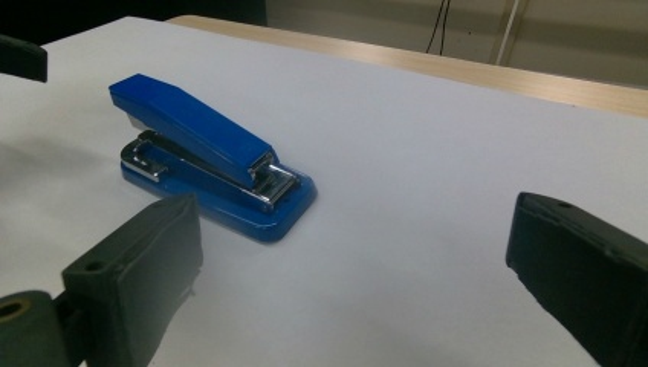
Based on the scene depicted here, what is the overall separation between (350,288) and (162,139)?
146mm

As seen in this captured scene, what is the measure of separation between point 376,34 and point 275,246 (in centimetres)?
139.8

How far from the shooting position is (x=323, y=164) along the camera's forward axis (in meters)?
0.222

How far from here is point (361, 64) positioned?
0.334 metres

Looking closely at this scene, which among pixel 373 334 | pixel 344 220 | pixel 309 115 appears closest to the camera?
pixel 373 334

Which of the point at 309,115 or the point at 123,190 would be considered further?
the point at 309,115

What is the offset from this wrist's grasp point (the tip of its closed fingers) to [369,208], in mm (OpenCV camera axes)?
(18, 6, 79)

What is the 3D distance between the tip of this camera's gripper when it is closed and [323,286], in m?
0.060

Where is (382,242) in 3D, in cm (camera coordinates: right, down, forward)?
(3.1, 3.0, 17.3)

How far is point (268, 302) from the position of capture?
152 mm

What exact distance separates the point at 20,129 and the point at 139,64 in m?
0.135

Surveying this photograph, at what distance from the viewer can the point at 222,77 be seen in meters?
0.332

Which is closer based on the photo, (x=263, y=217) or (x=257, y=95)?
(x=263, y=217)

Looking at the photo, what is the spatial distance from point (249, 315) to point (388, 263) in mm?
70

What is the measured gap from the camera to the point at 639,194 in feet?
0.612

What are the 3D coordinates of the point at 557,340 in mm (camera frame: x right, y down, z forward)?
(95, 63, 133)

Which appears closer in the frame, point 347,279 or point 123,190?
point 347,279

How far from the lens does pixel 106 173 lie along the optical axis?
8.97 inches

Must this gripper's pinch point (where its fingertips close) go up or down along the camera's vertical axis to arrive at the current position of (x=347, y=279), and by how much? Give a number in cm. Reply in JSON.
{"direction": "down", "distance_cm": 3.7}

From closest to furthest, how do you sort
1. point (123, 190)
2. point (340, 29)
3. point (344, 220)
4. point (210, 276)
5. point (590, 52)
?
1. point (210, 276)
2. point (344, 220)
3. point (123, 190)
4. point (590, 52)
5. point (340, 29)

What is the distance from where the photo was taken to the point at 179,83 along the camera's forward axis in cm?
32.5

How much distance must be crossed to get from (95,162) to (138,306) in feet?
0.720

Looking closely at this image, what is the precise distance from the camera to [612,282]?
65 millimetres

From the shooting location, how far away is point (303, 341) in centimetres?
13.8

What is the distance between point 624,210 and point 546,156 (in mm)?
52

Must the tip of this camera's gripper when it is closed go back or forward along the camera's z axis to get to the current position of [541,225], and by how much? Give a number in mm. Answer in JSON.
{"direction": "back", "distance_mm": 31}

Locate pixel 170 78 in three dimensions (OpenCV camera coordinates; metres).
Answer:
(-0.154, -0.107, 0.334)
